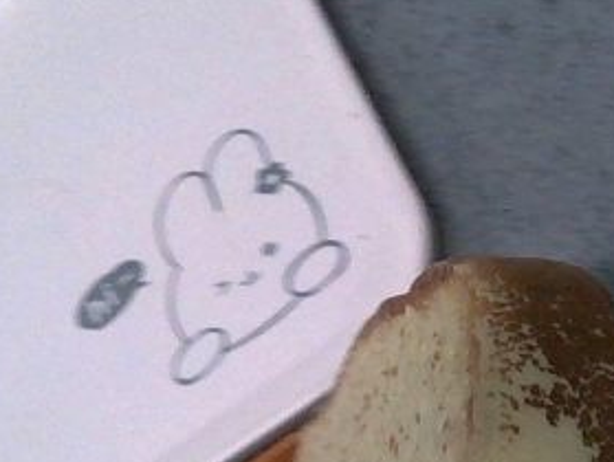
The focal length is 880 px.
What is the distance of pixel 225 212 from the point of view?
27.9cm

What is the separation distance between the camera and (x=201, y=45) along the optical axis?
31.4cm

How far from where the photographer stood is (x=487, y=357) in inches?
3.12

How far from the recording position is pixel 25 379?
0.311 metres

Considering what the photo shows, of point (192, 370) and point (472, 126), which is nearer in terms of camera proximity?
point (472, 126)

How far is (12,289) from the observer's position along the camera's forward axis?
0.332 m

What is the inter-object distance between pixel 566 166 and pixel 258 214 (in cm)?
9.5

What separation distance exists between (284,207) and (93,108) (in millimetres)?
108

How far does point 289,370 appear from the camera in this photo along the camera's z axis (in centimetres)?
24.3

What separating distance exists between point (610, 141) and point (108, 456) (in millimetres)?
175

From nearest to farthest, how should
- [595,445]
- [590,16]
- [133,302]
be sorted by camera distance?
1. [595,445]
2. [590,16]
3. [133,302]

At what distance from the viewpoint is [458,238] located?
0.753 ft

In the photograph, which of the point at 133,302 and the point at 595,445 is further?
the point at 133,302

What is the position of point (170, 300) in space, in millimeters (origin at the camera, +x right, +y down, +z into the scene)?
(-42, 22, 281)

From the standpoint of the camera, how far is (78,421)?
11.35 inches

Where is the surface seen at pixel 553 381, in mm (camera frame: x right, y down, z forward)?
(23, 14, 79)

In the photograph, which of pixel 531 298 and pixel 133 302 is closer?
pixel 531 298

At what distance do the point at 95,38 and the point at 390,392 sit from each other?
266 mm

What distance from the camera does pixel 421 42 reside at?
0.261 metres

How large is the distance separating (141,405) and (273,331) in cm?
5.3

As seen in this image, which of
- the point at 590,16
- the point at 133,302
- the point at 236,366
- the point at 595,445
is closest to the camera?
the point at 595,445

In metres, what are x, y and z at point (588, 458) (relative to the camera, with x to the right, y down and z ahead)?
(0.026, 0.021, 0.076)

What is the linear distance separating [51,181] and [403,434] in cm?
25.8
